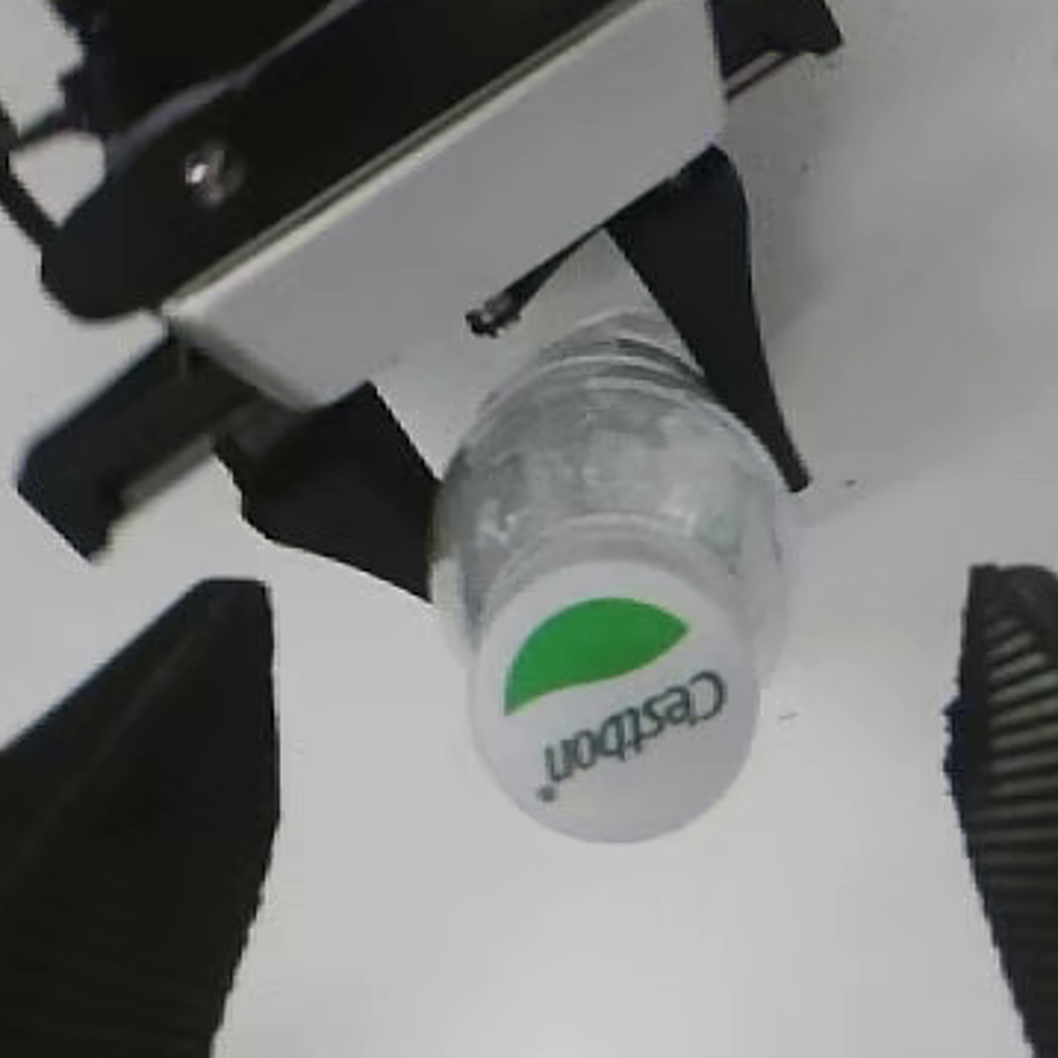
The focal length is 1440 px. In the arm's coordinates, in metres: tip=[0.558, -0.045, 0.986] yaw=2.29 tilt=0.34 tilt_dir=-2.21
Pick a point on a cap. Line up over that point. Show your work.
Cap: at (617, 676)
Going straight down, the gripper lands at: (641, 602)
Gap right in the picture ≈ -0.002 m
Gap up in the picture ≈ -0.007 m
Picture right, in the arm's axes = (cos(yaw), sin(yaw)) = (cos(2.29), sin(2.29)) = (-0.659, 0.752)
Picture up, in the arm's axes = (-sin(yaw), cos(yaw)) = (-0.752, -0.659)
Move = gap right * picture right + gap up * picture up = -0.002 * (-0.659, 0.752) + (-0.007) * (-0.752, -0.659) = (0.007, 0.003) m
Goal = tip + move = (0.558, -0.045) + (0.007, 0.003) = (0.565, -0.042) m
Distance to move = sqrt(0.007^2 + 0.003^2) = 0.008 m
Already lined up (within 0.02 m)? 0.008 < 0.02, so yes
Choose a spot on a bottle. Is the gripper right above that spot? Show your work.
Bottle: at (611, 552)
Going straight down, the gripper lands at: (641, 602)
Gap right in the picture ≈ -0.003 m
Gap up in the picture ≈ 0.004 m
Picture right, in the arm's axes = (cos(yaw), sin(yaw)) = (cos(2.29), sin(2.29)) = (-0.659, 0.752)
Picture up, in the arm's axes = (-sin(yaw), cos(yaw)) = (-0.752, -0.659)
Move = gap right * picture right + gap up * picture up = -0.003 * (-0.659, 0.752) + 0.004 * (-0.752, -0.659) = (-0.001, -0.005) m
Goal = tip + move = (0.558, -0.045) + (-0.001, -0.005) = (0.557, -0.050) m
Distance to move = sqrt((-0.001)^2 + (-0.005)^2) = 0.005 m
Lined up (within 0.02 m)? 0.005 < 0.02, so yes
